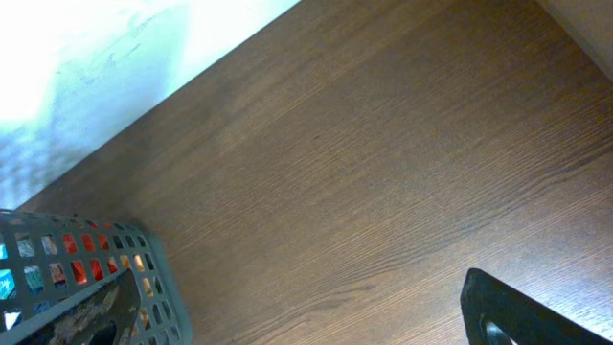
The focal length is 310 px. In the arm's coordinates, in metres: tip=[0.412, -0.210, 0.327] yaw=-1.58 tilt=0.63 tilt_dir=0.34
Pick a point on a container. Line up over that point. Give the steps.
Container: at (96, 259)
Where the gripper would land: (365, 235)
Gap right in the image ≈ -0.303 m
Gap up in the image ≈ -0.029 m
Image right, in the arm's axes = (cos(yaw), sin(yaw)) = (cos(-1.58), sin(-1.58)) = (-0.009, -1.000)
Image up, in the arm's axes = (-sin(yaw), cos(yaw)) = (1.000, -0.009)
Move = gap right · image right + gap up · image up = -0.303 · (-0.009, -1.000) + (-0.029) · (1.000, -0.009) = (-0.026, 0.303) m
Goal = tip + move = (0.412, -0.210) + (-0.026, 0.303) = (0.386, 0.093) m
Length of the move = √((-0.026)² + 0.303²) = 0.304 m
Lined up before the move (within 0.02 m)? 0.304 ≥ 0.02, so no
